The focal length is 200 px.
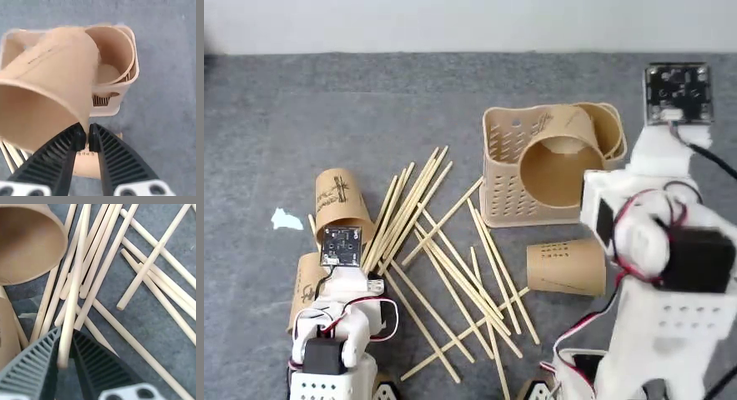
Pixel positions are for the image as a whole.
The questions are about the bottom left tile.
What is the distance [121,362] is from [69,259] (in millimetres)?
100

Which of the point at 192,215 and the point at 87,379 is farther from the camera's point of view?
the point at 192,215

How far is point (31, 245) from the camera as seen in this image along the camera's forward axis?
16.3 centimetres

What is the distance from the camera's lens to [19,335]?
14.1 centimetres

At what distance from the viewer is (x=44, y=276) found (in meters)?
0.162

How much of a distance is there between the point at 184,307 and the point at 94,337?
0.074m

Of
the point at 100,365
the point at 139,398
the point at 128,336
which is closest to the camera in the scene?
the point at 139,398

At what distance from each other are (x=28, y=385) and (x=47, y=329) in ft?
0.237

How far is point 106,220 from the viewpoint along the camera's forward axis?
0.175 metres

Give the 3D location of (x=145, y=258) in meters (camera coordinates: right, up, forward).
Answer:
(0.039, 0.037, 0.173)

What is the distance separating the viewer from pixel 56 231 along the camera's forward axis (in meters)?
0.136

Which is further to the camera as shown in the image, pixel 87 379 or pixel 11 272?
pixel 11 272

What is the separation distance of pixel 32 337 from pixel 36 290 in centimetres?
3.9

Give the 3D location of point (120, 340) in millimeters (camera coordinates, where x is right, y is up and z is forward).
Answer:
(17, -30, 156)

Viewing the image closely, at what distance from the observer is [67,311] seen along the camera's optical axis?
0.109 meters

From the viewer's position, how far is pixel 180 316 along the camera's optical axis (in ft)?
0.526

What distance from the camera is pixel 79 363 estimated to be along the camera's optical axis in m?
0.095
